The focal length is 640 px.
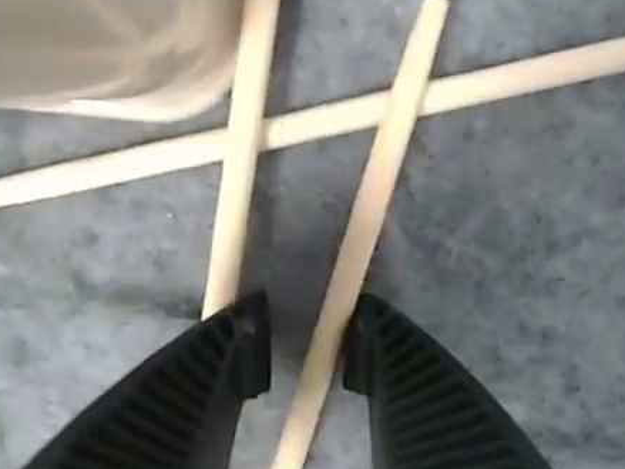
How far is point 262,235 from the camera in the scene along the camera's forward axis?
122mm

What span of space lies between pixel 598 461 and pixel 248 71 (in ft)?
0.323

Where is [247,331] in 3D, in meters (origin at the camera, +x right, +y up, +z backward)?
(-0.011, -0.016, -0.109)

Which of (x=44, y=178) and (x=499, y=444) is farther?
(x=44, y=178)

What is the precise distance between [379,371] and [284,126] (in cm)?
4.5

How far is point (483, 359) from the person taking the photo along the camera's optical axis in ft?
0.404

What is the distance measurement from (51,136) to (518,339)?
0.315ft

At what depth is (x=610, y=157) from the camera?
0.114 meters

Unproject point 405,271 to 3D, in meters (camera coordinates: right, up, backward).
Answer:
(0.017, -0.007, -0.121)

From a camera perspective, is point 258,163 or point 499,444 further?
point 258,163

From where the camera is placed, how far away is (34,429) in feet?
0.436

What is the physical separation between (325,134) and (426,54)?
0.073ft

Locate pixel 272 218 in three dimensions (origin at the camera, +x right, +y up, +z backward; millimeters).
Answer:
(-8, 3, -121)

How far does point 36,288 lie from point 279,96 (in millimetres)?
61

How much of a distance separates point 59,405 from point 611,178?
4.52 inches

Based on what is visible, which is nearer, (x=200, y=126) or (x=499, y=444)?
(x=499, y=444)

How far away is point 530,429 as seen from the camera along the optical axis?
0.125 meters

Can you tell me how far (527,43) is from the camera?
4.39 inches

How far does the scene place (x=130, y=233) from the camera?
0.124 meters

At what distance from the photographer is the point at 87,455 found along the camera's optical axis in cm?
8.7

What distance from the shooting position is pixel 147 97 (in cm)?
11.3
